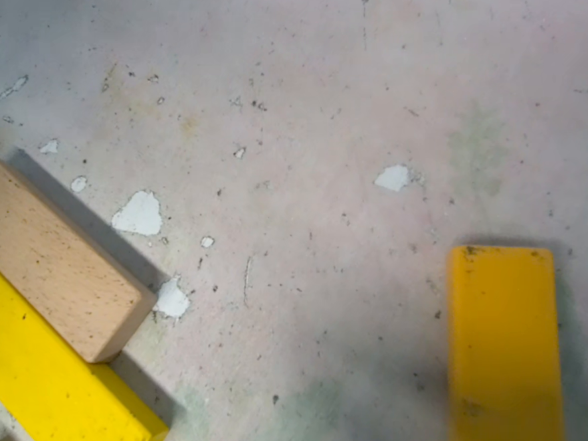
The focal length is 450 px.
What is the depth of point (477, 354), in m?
0.136
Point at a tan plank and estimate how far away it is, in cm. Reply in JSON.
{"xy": [61, 271], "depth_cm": 16.8}
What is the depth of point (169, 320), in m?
0.172
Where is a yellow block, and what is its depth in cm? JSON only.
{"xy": [79, 410], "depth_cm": 15.4}
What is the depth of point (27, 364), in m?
0.162
